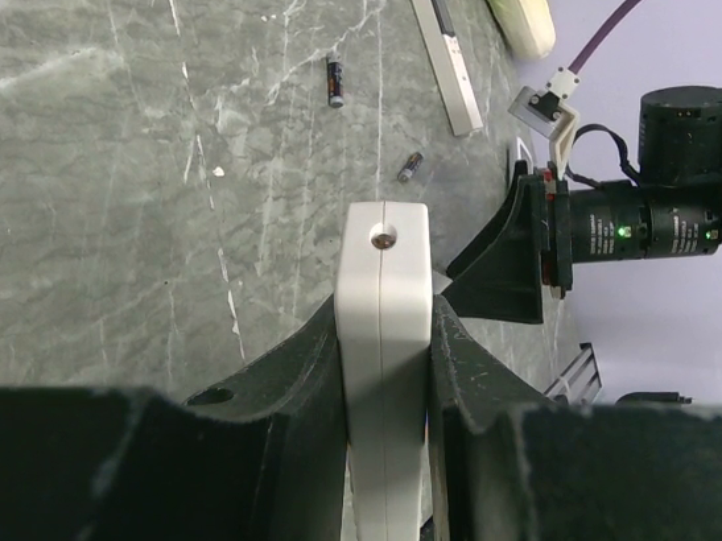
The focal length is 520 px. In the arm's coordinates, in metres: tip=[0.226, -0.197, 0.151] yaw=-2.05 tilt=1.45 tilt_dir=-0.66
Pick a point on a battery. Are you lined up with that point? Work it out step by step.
Battery: at (333, 66)
Spot straight below the gripper: (126, 362)
Offset right in the picture: about 0.083 m
Offset up in the picture: about 0.235 m
Picture right, in the arm's axes = (cos(yaw), sin(yaw)) = (cos(-2.05), sin(-2.05)) = (-0.461, -0.887)
Picture up, in the arm's axes = (-sin(yaw), cos(yaw)) = (0.887, -0.461)
Move = offset right * picture right + offset up * picture up = 0.083 * (-0.461, -0.887) + 0.235 * (0.887, -0.461) = (0.170, -0.182) m
Goal = tip + move = (0.226, -0.197) + (0.170, -0.182) = (0.396, -0.379) m
Length of the move = sqrt(0.170^2 + (-0.182)^2) = 0.249 m
Lined up (within 0.02 m)? 0.249 >= 0.02, so no
